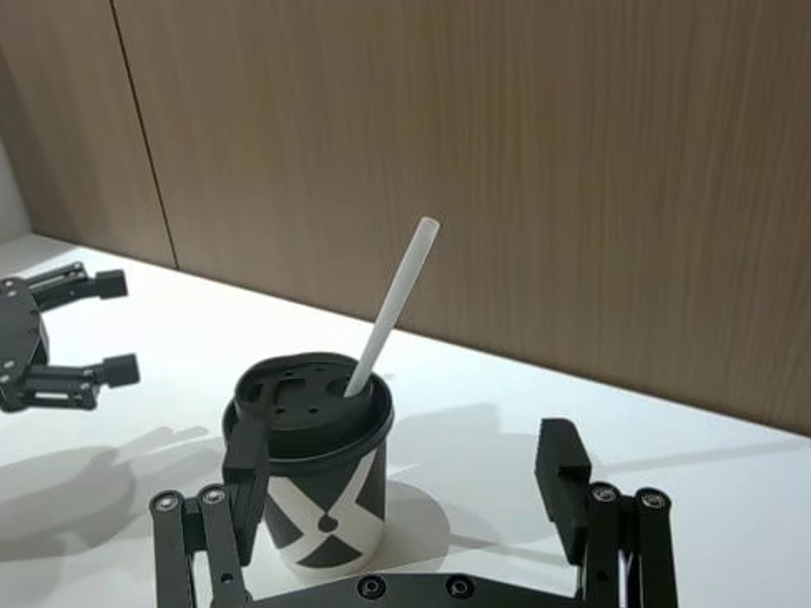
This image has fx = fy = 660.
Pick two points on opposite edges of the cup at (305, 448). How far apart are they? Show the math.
Actual size ≈ 12.1 cm
Opposite edges: (296, 570), (313, 352)
Size in the image = √((313 - 296)² + (570 - 352)²) = 219 px
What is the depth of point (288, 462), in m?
0.305
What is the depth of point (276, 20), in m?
0.502
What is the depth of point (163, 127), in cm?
67.3
